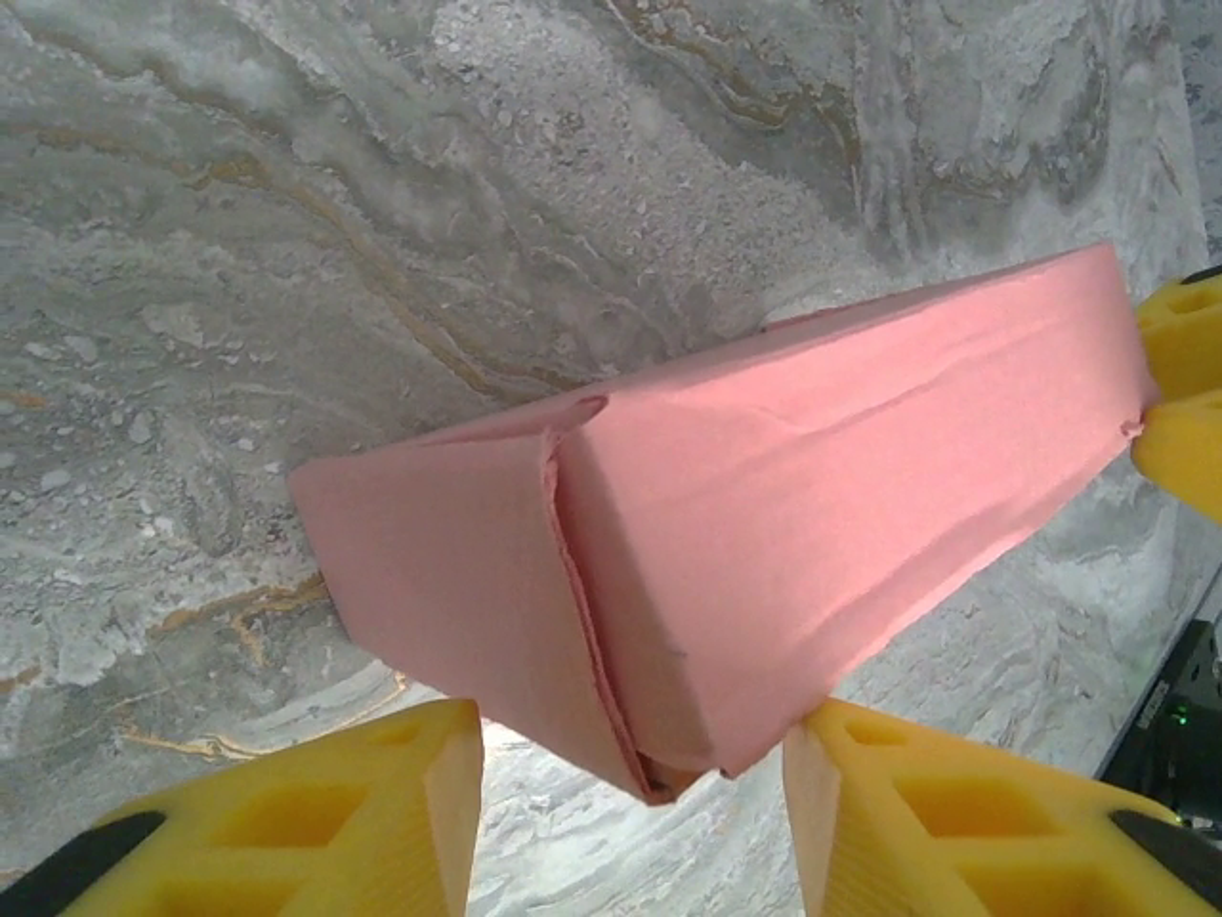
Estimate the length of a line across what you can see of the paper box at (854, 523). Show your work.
Actual size ≈ 15.3 cm
Opposite edges: (386, 661), (1124, 445)
Size in pixels = √((1124 - 386)² + (661 - 445)²) = 769 px
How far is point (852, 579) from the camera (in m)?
0.096
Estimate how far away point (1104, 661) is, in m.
0.408
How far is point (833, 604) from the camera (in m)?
0.093
